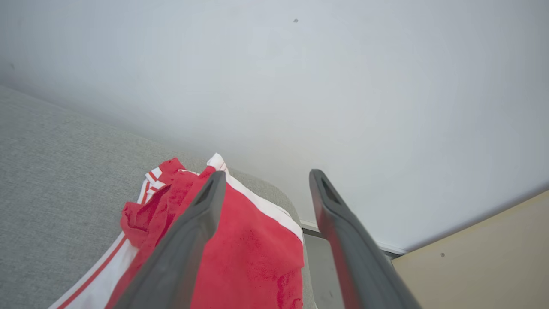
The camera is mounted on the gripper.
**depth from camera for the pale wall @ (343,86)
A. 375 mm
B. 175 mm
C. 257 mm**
A.

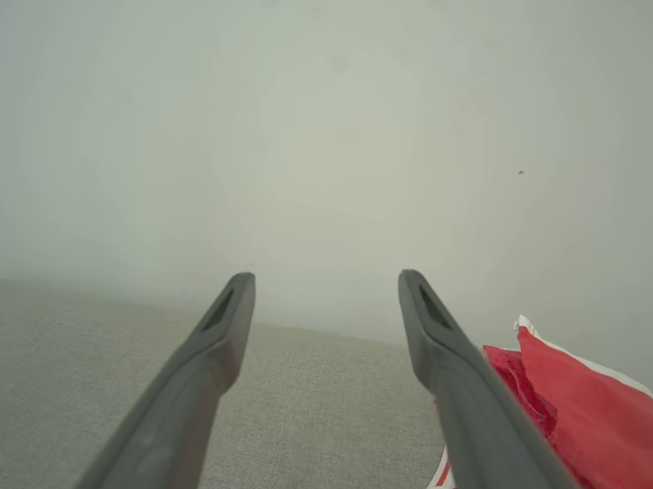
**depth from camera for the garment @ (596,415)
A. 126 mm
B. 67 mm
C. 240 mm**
C.

